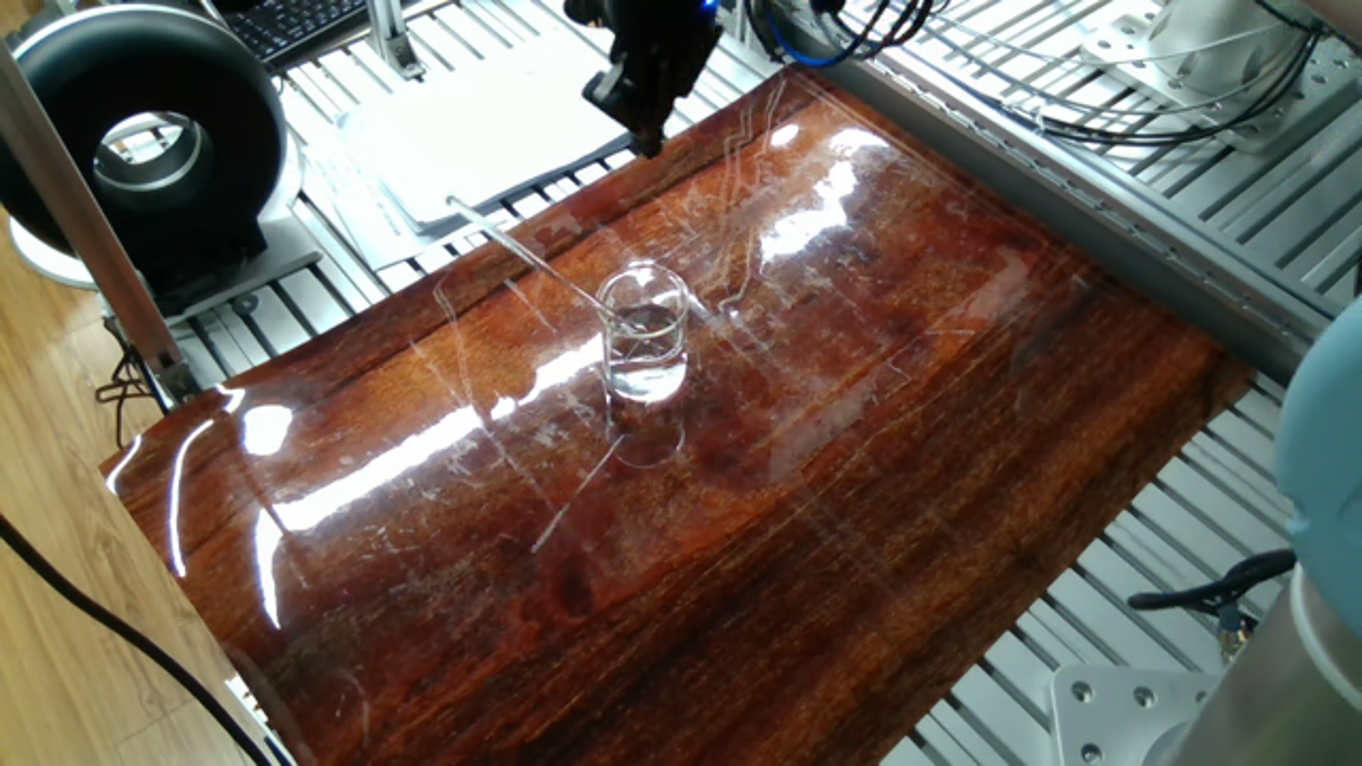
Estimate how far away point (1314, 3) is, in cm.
36.2
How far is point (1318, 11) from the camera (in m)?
0.363
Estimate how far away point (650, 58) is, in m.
0.672
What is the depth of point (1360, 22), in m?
0.349
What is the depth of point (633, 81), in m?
0.678
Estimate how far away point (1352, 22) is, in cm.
35.3
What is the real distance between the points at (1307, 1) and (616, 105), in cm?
41.8
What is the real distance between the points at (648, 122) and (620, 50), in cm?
7.7
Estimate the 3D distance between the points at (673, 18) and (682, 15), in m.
0.006
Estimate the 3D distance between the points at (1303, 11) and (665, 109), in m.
0.443
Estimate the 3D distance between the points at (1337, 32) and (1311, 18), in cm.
1.1
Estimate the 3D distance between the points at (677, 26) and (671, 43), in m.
0.013
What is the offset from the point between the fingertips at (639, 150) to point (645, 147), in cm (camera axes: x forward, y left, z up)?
-1.7, -0.6, -0.3
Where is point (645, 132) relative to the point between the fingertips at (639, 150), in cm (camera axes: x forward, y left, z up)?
-3.0, -0.6, 0.6
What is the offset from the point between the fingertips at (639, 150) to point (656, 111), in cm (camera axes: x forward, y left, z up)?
-3.8, -1.4, 2.0
